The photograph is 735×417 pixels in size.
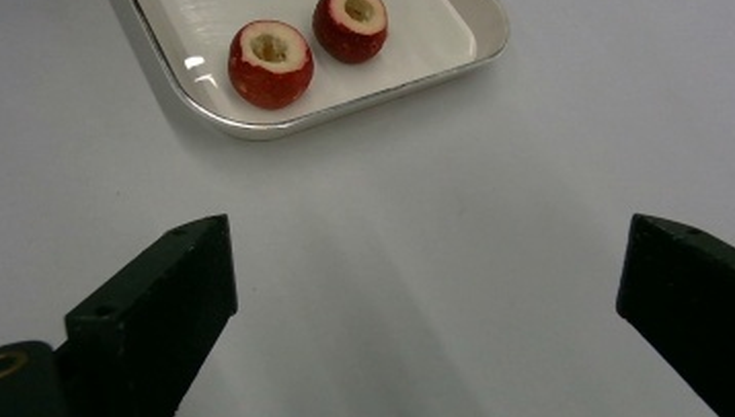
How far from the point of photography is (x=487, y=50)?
20.6 cm

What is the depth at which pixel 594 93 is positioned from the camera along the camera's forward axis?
0.739 feet

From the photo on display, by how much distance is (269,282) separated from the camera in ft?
0.48

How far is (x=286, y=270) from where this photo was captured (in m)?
0.15

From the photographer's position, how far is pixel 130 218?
0.15 metres

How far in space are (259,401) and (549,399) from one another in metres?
0.10

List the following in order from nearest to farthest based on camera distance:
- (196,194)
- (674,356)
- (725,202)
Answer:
(674,356), (196,194), (725,202)

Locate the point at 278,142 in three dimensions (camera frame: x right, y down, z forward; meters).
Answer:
(-0.034, -0.025, 0.170)

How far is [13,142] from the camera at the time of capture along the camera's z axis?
147mm

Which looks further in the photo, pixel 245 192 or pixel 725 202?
pixel 725 202

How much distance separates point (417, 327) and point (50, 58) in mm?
161

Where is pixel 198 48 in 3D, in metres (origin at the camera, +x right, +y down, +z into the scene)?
(-0.066, -0.063, 0.176)

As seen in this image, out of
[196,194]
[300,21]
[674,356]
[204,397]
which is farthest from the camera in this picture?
[300,21]

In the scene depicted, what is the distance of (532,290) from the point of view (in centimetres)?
16.9

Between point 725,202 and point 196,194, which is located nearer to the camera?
point 196,194

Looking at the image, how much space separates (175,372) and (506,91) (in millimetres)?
188

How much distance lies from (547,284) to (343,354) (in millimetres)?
84

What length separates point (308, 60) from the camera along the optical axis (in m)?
0.16

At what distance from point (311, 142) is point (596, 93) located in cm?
15.4

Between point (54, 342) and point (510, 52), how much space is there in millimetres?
219

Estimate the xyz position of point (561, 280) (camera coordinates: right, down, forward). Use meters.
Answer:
(0.077, 0.028, 0.174)

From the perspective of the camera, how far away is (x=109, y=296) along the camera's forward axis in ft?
0.20

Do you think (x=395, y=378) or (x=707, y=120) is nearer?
(x=395, y=378)
